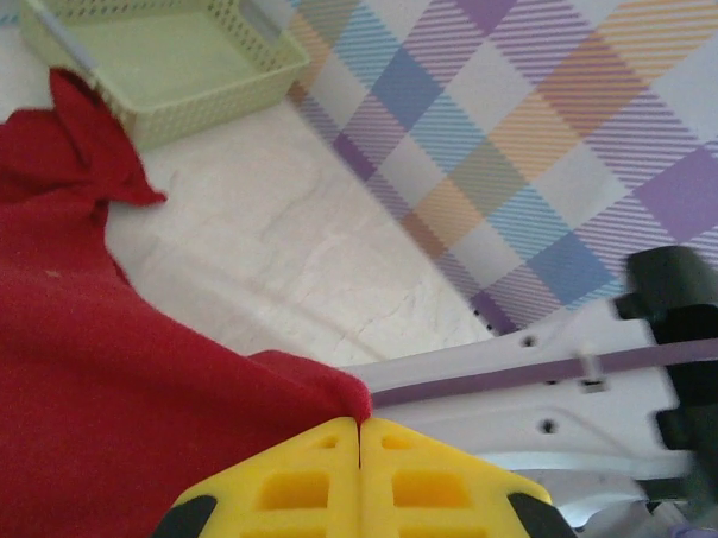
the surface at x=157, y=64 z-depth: 24.1 inches.
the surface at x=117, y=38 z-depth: 23.5 inches.
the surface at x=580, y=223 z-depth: 24.4 inches.
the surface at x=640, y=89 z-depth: 20.3 inches.
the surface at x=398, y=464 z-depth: 2.8 inches.
